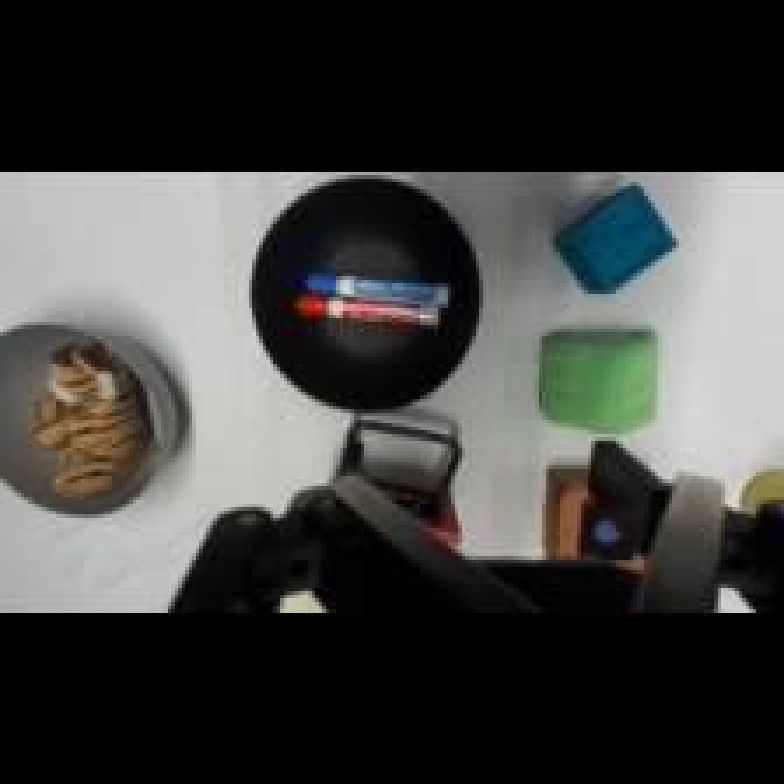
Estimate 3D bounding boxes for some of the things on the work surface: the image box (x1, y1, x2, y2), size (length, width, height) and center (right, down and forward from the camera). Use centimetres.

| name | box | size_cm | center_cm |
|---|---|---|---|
| blue cube | [553, 186, 679, 294] | [6.4, 5.8, 5.0] | [16.9, -11.6, 33.5] |
| green block | [542, 332, 662, 434] | [9.9, 7.8, 4.9] | [18.0, -0.9, 35.8] |
| black bowl | [252, 178, 483, 413] | [17.6, 17.3, 5.5] | [-2.0, -7.7, 35.8] |

